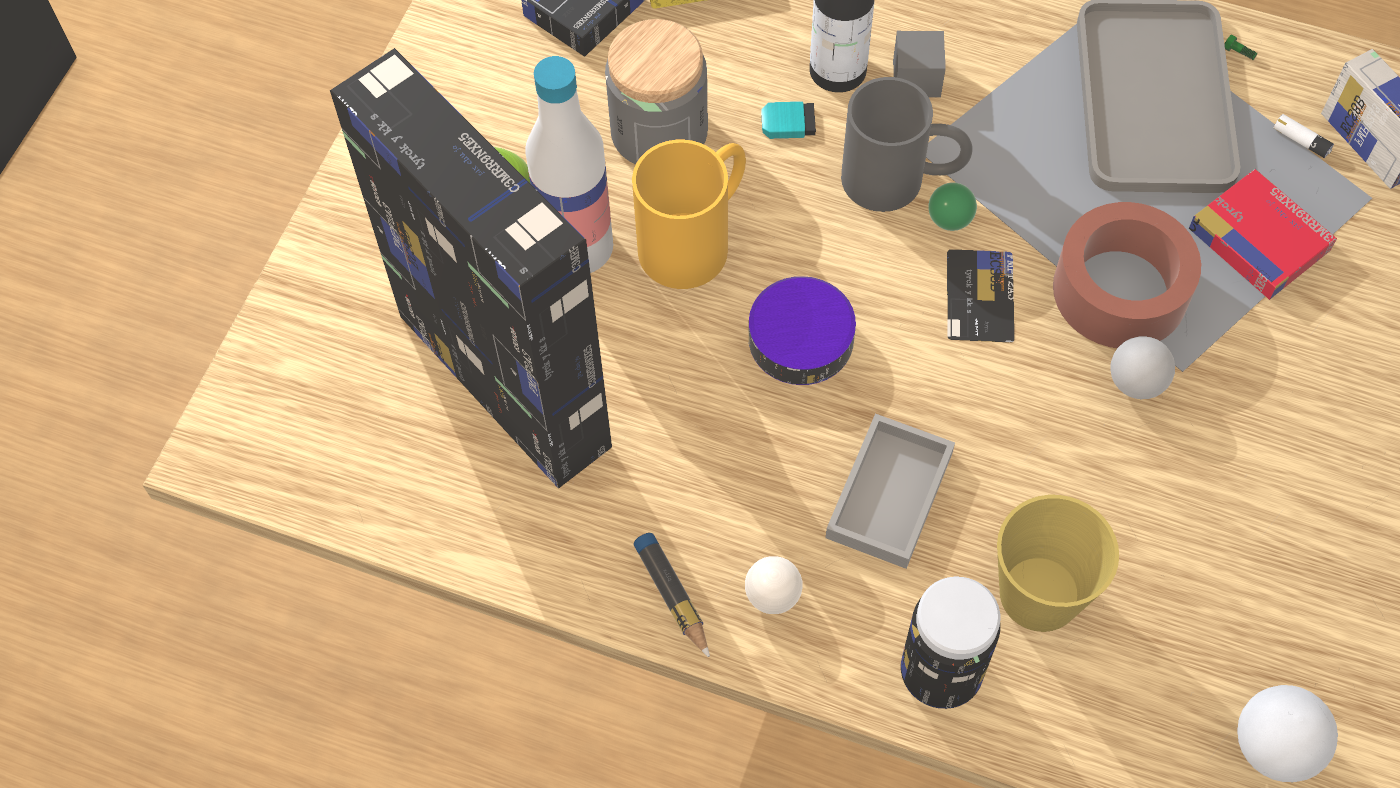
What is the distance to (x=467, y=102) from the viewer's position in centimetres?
159.2

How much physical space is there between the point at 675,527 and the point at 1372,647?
525 mm

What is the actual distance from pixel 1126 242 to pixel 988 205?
118mm

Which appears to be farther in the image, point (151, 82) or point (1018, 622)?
point (151, 82)

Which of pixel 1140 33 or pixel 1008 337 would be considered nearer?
pixel 1008 337

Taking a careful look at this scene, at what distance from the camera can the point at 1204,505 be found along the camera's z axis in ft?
4.609

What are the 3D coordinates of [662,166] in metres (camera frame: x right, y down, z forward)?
(-0.030, -0.183, 1.465)

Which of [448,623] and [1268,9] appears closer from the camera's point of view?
[448,623]

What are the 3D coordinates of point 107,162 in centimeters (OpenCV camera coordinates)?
(-76.4, -29.8, 235.4)

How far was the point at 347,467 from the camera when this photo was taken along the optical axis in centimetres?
142.9

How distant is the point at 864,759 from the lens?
1.975 meters

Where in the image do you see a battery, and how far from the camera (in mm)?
(1303, 136), 1548 mm

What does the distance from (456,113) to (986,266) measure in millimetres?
501

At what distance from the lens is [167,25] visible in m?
2.457

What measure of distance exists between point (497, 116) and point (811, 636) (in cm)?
54.4

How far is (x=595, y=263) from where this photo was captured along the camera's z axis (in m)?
1.501

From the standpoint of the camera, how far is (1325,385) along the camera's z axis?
4.764 ft

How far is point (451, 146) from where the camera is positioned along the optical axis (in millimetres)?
1201

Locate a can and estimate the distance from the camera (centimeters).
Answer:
(801,330), 144.1 centimeters
